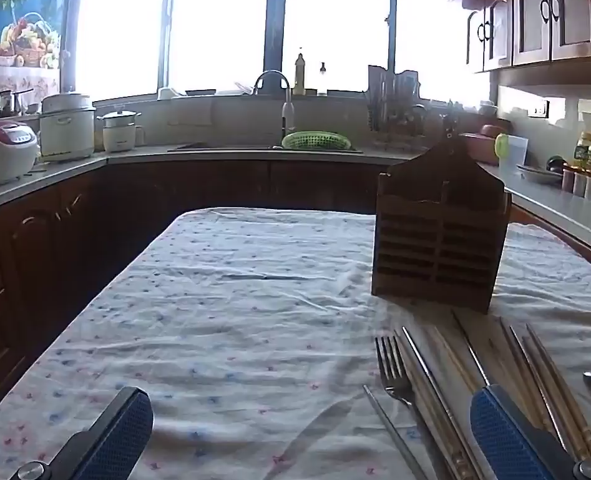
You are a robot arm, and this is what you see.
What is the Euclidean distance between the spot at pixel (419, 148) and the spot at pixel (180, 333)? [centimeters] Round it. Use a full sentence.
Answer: Going straight from the spot at pixel (419, 148) to the spot at pixel (180, 333) covers 170 centimeters.
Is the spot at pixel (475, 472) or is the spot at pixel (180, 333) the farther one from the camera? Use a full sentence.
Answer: In terms of distance to the camera, between the spot at pixel (475, 472) and the spot at pixel (180, 333) the larger belongs to the spot at pixel (180, 333).
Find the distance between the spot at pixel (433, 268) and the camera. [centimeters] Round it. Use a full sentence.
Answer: Looking through the camera, the spot at pixel (433, 268) is about 41 centimeters away.
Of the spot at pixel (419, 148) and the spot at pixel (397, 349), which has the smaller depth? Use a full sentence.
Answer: For the spot at pixel (419, 148) versus the spot at pixel (397, 349), closer to the camera is the spot at pixel (397, 349).
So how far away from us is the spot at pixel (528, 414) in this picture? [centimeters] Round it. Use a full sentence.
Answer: The distance between the camera and the spot at pixel (528, 414) comes out to 23 centimeters.
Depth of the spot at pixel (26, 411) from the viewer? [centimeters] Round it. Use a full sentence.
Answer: In camera coordinates, the spot at pixel (26, 411) has a depth of 22 centimeters.
